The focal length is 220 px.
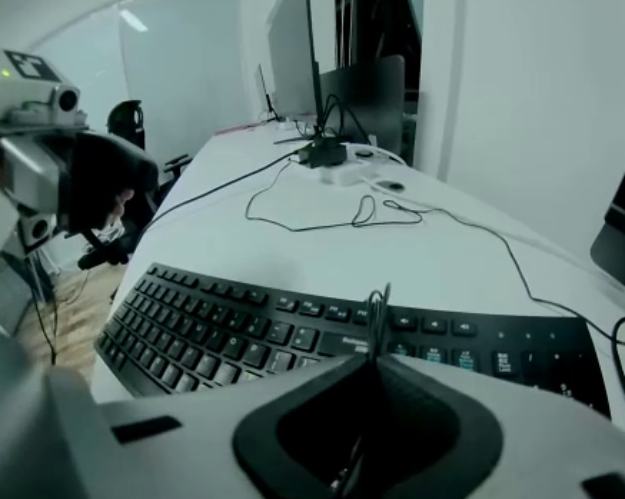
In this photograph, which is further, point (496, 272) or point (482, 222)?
point (482, 222)

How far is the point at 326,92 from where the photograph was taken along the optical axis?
0.713 meters

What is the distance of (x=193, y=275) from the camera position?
0.758 feet

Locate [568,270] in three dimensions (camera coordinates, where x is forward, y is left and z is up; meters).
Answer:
(0.145, -0.314, -0.030)

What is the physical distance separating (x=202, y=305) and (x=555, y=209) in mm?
529

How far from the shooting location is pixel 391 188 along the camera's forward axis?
382mm

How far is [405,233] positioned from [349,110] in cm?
54.2

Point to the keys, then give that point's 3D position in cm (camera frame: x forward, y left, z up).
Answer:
[243,316], at (17.7, 5.8, -5.5)

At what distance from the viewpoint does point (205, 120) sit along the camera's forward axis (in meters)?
2.058

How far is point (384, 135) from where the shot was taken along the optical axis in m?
0.496

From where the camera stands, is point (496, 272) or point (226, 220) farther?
point (226, 220)

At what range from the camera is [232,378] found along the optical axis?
0.491 ft

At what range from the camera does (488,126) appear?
0.295 meters

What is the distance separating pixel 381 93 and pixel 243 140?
87.5 cm

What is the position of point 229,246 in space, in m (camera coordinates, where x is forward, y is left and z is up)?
(0.315, 0.120, 0.004)

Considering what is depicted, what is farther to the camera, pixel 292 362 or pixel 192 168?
pixel 192 168

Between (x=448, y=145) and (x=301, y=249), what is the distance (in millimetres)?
431

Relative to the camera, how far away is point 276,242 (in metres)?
0.301

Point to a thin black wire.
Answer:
[375,308]
